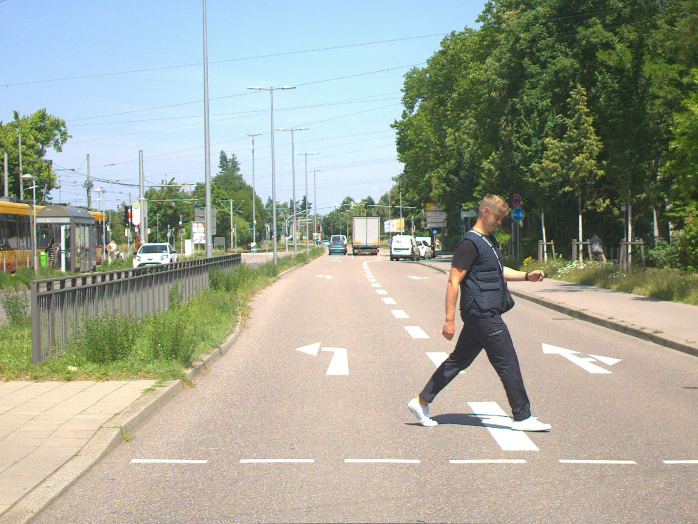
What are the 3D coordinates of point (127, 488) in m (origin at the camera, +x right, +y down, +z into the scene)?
(-1.32, 1.34, 8.94)

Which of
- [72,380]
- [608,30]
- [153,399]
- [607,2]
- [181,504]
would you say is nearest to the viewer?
[181,504]

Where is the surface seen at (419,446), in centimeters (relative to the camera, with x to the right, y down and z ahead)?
(51, 132, 1078)

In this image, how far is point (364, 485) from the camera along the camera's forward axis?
29.6ft

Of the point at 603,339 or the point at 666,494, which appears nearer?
the point at 666,494

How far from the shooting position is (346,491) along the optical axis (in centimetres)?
886

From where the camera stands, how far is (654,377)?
16.2 metres

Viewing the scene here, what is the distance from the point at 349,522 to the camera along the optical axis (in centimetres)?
788

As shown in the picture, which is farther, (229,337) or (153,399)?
(229,337)

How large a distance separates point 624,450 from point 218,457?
289 cm

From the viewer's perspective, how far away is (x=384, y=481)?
919 cm

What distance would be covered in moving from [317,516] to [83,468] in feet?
7.09

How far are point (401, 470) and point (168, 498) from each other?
5.51ft

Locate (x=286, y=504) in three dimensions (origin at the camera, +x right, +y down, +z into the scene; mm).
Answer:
(-352, 1355, 8420)

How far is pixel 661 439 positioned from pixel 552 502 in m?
2.73

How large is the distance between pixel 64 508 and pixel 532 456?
3.47 meters

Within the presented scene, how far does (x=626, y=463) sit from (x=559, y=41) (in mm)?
51001

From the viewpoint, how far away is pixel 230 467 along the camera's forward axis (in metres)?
9.82

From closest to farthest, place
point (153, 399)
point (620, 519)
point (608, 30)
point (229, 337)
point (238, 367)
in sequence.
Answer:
point (620, 519), point (153, 399), point (238, 367), point (229, 337), point (608, 30)

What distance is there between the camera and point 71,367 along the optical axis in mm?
15019

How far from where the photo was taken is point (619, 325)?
25.7 metres

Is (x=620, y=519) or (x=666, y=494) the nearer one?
(x=620, y=519)

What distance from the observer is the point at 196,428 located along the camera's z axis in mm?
11687
